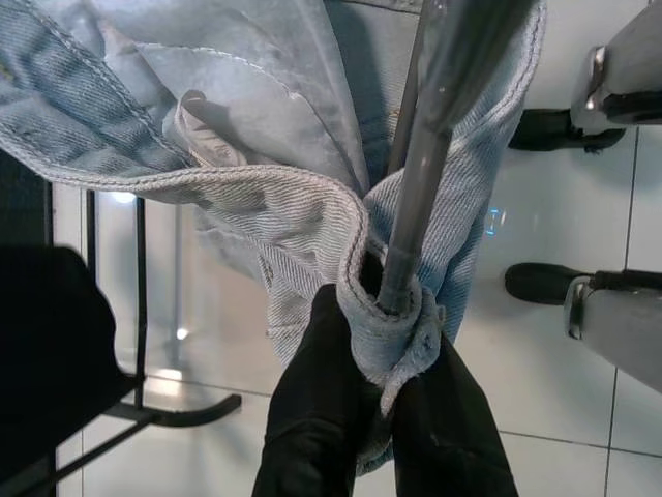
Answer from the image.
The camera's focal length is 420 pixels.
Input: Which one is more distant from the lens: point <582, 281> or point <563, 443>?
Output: Point <563, 443>
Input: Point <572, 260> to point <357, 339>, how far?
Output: 68.7 cm
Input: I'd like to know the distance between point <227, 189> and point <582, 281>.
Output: 41.1 cm
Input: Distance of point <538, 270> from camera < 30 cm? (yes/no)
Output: No
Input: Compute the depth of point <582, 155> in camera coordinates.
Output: 63.0 cm
